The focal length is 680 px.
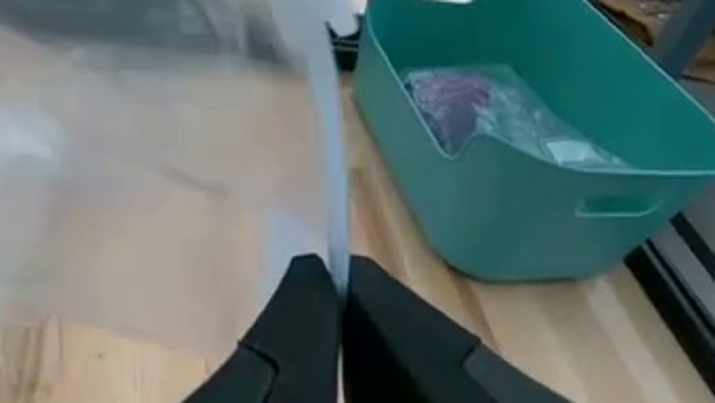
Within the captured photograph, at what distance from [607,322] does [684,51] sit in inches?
49.84

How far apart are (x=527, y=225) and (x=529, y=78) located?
0.230 metres

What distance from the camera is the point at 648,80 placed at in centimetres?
52.8

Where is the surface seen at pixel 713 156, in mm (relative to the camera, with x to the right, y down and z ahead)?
(229, -30, 474)

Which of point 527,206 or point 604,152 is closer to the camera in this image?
point 527,206

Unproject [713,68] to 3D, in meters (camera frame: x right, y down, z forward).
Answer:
(0.825, -0.314, 1.699)

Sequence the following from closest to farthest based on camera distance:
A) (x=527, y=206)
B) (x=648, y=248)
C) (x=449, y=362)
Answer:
(x=449, y=362), (x=527, y=206), (x=648, y=248)

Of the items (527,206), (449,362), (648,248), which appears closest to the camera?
(449,362)

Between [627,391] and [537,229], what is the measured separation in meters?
0.114

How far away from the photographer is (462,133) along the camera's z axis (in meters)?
0.532

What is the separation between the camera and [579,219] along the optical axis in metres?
0.436

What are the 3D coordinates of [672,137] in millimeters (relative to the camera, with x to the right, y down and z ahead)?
(217, -45, 506)

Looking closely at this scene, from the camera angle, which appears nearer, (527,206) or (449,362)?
(449,362)

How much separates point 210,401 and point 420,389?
20 millimetres

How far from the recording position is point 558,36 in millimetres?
606

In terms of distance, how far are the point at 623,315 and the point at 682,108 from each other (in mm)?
150

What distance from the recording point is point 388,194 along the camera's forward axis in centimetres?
52.2

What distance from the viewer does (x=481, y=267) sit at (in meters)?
0.468

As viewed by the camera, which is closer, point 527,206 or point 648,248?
point 527,206

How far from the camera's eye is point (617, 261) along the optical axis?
505mm

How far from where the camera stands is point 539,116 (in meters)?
0.577

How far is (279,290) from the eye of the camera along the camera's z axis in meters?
0.091

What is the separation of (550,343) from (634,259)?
0.409ft
